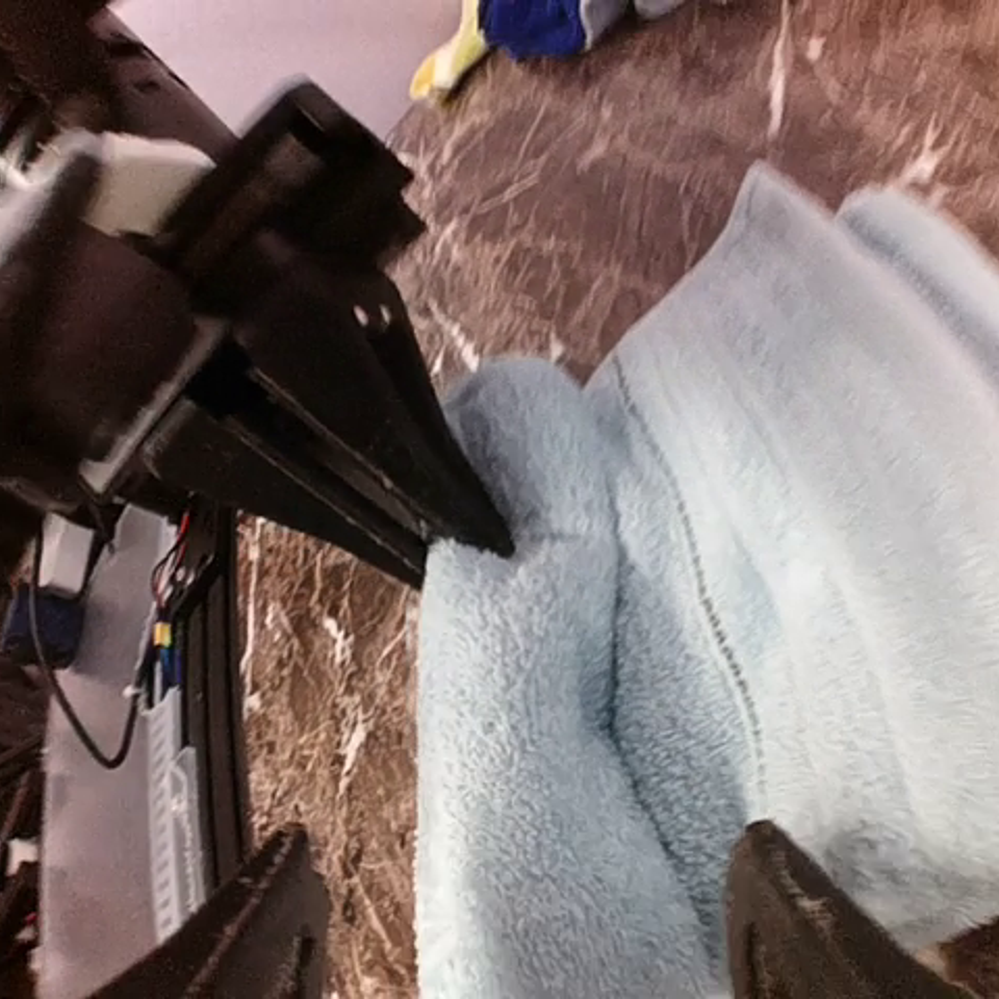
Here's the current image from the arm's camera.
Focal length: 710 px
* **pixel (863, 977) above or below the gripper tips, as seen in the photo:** below
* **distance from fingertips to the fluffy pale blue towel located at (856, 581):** 7.6 centimeters
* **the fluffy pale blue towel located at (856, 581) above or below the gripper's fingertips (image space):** above
